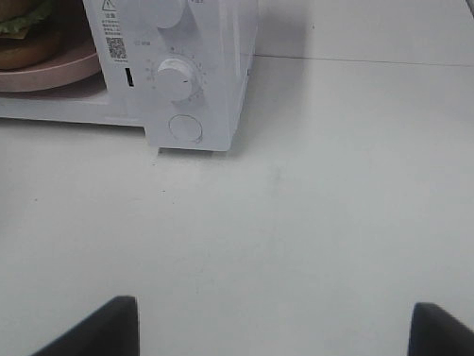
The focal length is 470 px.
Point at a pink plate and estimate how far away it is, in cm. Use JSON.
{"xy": [76, 61], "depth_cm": 50.7}
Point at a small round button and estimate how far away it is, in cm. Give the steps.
Pixel: (185, 127)
Opposite edges: (170, 128), (201, 128)
Span in the image = 201 - 170 = 31 px
True span ≈ 3.3 cm
Depth = focal length · true span / span in the image = 470 · 3.3 / 31 = 50.0 cm
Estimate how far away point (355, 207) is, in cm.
47.9
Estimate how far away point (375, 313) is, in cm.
39.6
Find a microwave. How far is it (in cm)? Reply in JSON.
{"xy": [170, 63], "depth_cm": 43.4}
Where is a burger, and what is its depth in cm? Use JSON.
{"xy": [17, 37], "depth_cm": 51.1}
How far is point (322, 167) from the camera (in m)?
0.520
